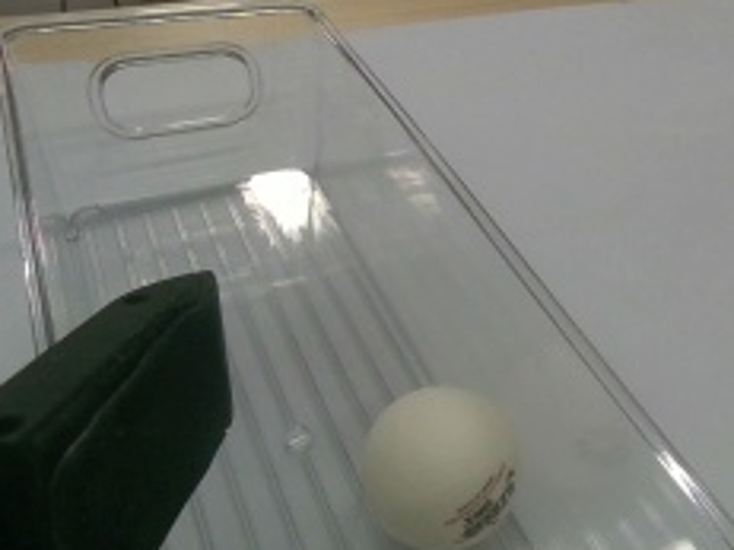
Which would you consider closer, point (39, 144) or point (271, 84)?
point (39, 144)

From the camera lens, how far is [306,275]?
0.843 feet

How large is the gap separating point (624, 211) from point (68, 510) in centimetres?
27.2

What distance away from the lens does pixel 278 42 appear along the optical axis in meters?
0.256

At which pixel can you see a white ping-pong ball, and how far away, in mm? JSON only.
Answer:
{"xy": [443, 465], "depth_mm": 161}

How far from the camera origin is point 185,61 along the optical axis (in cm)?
26.6

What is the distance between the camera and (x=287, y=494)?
198 mm

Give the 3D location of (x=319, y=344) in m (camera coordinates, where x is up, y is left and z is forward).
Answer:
(-0.023, 0.015, 0.235)

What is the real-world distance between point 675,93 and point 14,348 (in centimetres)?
33.6

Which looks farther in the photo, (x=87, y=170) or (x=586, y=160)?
(x=586, y=160)

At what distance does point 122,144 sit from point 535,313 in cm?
17.7

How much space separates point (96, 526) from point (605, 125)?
0.325 metres

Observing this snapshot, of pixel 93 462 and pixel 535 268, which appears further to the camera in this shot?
pixel 535 268

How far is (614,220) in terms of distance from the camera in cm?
28.7

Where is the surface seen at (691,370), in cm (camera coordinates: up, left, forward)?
(-3.4, -11.5, 23.1)

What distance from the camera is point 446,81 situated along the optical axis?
360 mm

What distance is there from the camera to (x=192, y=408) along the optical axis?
8.3 centimetres

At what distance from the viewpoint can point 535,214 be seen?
0.288 metres
